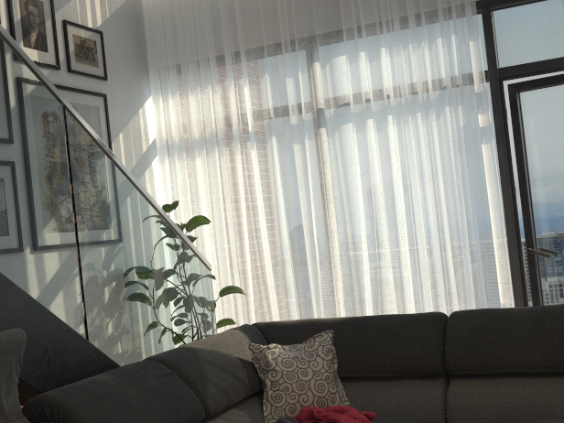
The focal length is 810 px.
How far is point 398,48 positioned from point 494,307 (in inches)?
67.1

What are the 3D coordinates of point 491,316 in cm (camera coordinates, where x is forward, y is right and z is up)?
(343, 88, -44)

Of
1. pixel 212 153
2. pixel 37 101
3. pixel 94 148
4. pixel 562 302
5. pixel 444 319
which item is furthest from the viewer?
pixel 212 153

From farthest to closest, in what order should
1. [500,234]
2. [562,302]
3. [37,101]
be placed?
[562,302] > [500,234] > [37,101]

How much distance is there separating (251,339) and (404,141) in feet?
6.61

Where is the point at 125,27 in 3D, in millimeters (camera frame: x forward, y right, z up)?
(5705, -1102, 1294)

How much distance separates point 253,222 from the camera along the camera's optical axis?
5.57 meters

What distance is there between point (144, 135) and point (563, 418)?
3.62m

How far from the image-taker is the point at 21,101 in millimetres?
2848

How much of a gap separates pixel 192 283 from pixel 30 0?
83.0 inches

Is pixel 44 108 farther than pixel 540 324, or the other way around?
pixel 540 324

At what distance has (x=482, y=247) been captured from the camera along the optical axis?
4912mm

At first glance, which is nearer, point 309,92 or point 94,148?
point 94,148

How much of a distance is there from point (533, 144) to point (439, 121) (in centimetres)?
70

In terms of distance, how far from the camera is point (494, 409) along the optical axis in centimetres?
322

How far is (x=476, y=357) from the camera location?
10.9 ft

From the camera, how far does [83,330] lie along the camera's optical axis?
303cm

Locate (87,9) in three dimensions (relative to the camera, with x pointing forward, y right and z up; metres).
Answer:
(5.30, -1.28, 1.32)

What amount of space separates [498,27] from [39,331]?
3627mm

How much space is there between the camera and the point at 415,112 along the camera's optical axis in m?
5.18

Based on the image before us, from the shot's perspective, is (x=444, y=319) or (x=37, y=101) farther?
(x=444, y=319)

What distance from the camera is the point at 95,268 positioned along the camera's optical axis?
3.14m

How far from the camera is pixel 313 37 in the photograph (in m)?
5.46
